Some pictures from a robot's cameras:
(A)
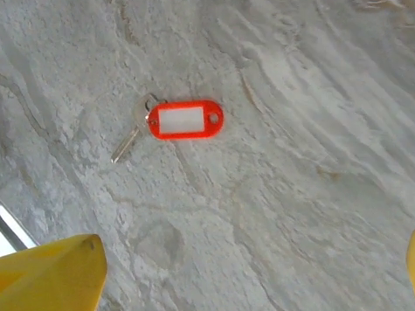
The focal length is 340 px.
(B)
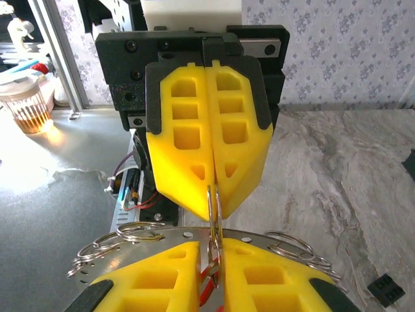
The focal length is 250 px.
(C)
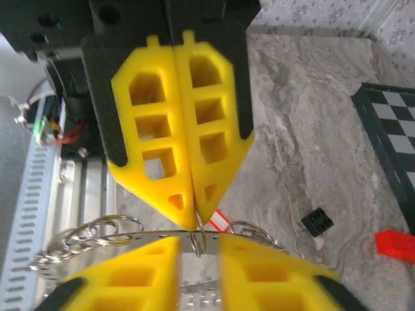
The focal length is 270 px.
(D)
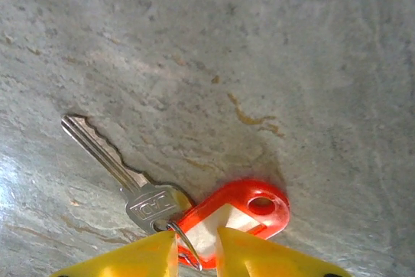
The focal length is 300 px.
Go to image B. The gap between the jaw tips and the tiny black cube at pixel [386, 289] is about 41 cm.
